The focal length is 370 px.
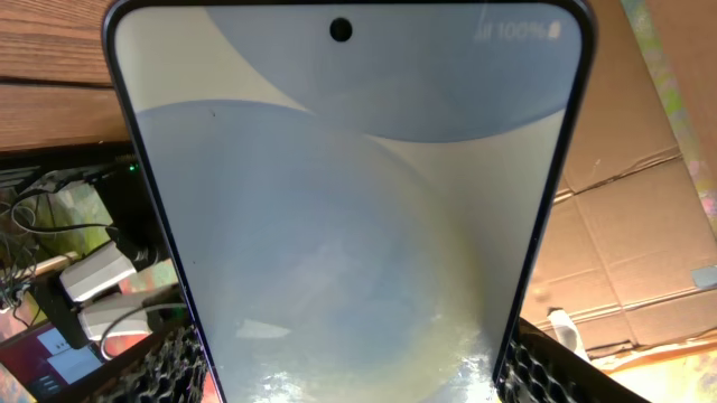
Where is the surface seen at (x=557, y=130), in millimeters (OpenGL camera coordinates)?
(33, 12, -61)

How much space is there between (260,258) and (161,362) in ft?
0.090

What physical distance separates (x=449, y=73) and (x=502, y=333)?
61 millimetres

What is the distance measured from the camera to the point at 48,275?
0.545 meters

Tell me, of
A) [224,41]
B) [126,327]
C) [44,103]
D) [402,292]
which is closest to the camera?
[224,41]

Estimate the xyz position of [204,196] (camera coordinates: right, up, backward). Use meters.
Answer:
(-0.030, 0.001, -0.070)

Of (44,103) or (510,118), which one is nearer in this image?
(510,118)

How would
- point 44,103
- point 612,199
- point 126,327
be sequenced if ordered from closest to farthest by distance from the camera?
point 44,103 < point 126,327 < point 612,199

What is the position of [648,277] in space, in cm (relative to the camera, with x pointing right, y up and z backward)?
(67.3, -17.5, -84.0)

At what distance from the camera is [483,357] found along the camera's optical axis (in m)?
0.089

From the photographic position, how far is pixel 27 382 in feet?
3.662

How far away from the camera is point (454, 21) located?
2.17 inches

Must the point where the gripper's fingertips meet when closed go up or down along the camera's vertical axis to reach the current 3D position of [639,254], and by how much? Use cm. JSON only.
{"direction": "down", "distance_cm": 8.8}

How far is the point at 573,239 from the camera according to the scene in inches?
33.84

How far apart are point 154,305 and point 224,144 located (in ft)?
1.652

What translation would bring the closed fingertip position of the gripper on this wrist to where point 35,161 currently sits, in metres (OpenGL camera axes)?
(-0.342, 0.076, -0.286)

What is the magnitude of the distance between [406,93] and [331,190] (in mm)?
22

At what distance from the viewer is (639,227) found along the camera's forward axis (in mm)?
820

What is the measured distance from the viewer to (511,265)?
0.247ft

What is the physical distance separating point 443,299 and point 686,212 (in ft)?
3.273

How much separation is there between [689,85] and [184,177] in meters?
0.957

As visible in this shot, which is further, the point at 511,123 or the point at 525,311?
the point at 525,311

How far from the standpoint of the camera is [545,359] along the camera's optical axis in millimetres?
72

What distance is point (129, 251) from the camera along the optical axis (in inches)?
17.49

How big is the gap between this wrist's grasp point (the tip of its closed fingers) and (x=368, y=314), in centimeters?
1.5

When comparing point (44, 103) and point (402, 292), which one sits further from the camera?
point (44, 103)

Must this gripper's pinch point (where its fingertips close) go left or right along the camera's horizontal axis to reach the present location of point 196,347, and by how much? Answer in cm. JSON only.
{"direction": "left", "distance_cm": 3.8}
